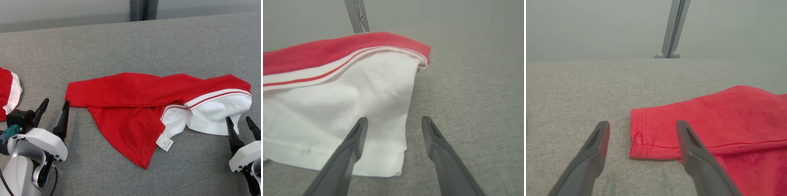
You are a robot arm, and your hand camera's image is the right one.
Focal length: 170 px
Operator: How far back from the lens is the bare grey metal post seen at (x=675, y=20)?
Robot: 61.8 centimetres.
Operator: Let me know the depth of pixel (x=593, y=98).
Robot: 21.9 centimetres.
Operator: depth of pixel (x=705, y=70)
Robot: 34.1 centimetres.
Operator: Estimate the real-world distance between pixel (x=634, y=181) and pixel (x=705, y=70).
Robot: 26.4 centimetres.
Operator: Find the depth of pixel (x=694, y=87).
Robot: 27.3 centimetres.
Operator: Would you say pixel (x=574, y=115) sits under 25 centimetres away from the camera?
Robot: Yep.
